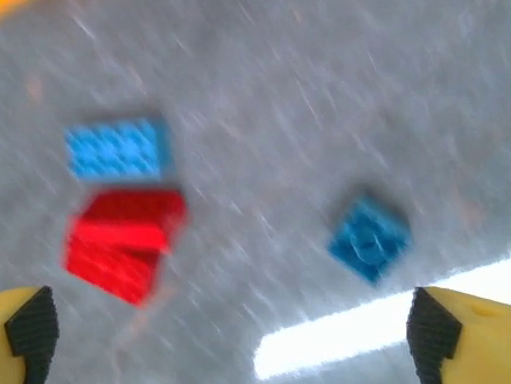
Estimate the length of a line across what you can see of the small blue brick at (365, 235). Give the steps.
Real span ≈ 3.2 cm
Edges: (343, 218), (396, 258)
Apparent span = √((396 - 343)² + (258 - 218)²) = 66 px
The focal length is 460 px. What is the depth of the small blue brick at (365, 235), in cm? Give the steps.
Distance from the camera = focal length · real span / apparent span = 460 · 3.2 / 66 = 22.3 cm
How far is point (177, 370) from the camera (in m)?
0.310
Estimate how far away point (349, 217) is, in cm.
23.2
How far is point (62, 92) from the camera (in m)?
0.315
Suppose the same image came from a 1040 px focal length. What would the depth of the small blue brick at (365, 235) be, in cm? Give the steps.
Distance from the camera = focal length · real span / apparent span = 1040 · 3.2 / 66 = 50.4 cm
